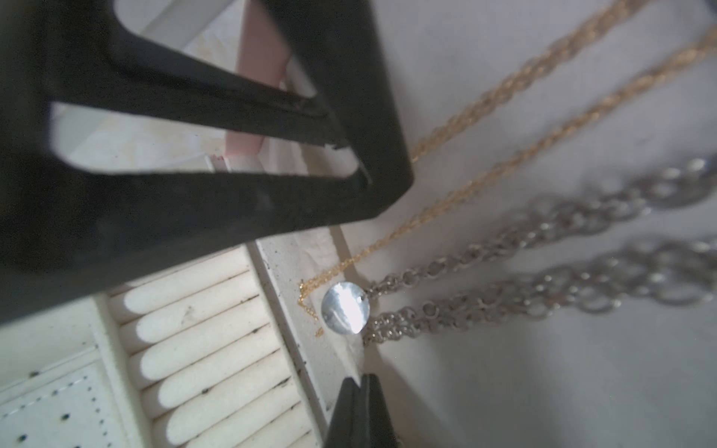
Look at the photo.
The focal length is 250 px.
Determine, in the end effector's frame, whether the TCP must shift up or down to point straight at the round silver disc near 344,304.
up
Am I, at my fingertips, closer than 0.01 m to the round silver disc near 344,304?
no
